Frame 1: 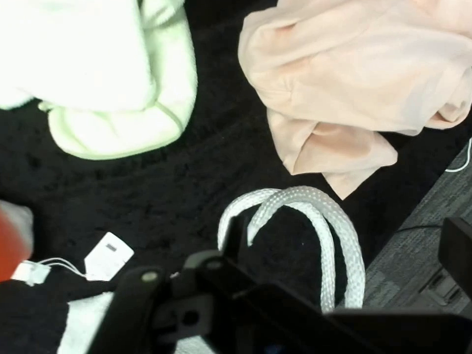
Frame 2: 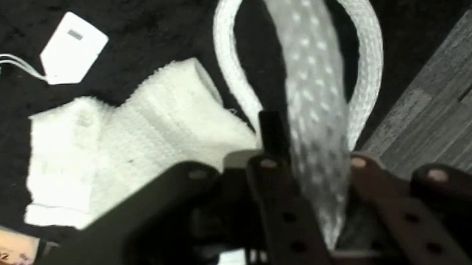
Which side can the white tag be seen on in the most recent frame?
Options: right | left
left
